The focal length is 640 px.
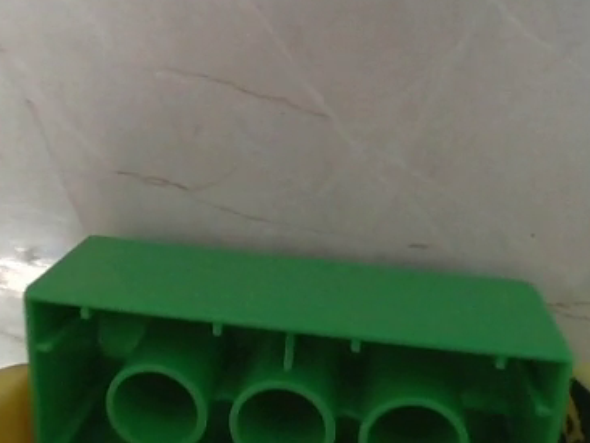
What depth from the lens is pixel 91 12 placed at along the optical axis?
0.086 m

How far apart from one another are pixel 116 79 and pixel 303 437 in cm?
5.5

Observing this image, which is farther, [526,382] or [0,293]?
[0,293]

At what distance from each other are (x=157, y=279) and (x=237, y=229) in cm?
1.6

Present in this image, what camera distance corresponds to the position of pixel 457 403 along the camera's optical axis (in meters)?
0.079

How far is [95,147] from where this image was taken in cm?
9.3

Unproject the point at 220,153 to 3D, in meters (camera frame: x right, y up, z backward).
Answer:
(-0.011, 0.010, -0.091)

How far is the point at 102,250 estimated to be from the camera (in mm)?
91

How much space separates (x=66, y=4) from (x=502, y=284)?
0.073 meters

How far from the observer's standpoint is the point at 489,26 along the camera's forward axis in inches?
3.18

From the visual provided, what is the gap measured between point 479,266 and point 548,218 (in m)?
0.012

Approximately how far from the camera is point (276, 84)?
8.7 cm

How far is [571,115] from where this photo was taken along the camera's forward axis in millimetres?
84

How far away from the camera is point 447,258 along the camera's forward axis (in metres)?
0.093

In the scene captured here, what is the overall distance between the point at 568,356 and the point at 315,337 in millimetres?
30

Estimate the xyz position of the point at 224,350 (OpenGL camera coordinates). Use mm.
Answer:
(-10, -17, -88)

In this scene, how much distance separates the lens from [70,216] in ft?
0.321

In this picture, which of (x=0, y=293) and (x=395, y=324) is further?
(x=0, y=293)

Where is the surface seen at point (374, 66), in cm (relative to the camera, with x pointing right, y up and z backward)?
(1.1, 2.1, -8.4)

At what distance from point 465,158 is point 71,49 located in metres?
0.058
